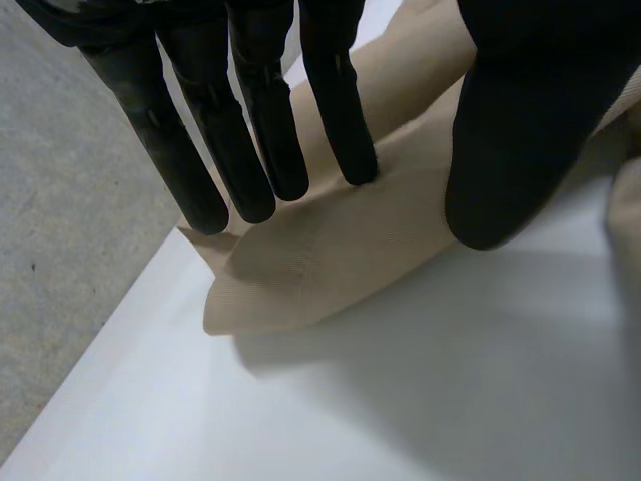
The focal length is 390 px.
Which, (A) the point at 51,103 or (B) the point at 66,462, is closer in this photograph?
(B) the point at 66,462

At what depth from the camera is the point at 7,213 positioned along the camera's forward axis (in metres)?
0.421

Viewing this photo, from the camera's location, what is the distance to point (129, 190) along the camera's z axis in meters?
0.490

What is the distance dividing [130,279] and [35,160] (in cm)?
16.8

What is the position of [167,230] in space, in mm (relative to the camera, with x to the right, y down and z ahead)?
(-202, -17, 517)

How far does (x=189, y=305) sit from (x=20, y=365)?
0.266m

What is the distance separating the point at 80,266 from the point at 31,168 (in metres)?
0.119

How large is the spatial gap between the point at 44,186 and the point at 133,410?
30.6 cm

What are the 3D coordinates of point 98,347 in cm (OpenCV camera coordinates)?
(-24.7, 11.5, 43.2)

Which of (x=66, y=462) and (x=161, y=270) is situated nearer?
(x=66, y=462)

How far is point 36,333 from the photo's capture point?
1.435ft

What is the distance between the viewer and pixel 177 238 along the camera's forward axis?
1.548 feet

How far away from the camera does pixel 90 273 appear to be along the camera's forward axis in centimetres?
46.7

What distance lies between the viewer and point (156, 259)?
1.582 ft

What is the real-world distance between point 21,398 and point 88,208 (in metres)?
0.222

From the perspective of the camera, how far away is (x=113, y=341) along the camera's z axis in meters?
0.405

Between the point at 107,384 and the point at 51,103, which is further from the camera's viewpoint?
the point at 51,103

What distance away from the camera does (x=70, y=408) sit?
372 millimetres

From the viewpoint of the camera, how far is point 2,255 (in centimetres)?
41.9

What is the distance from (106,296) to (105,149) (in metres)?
0.178

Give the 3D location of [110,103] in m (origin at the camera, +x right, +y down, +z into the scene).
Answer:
(-0.257, -0.171, 0.476)
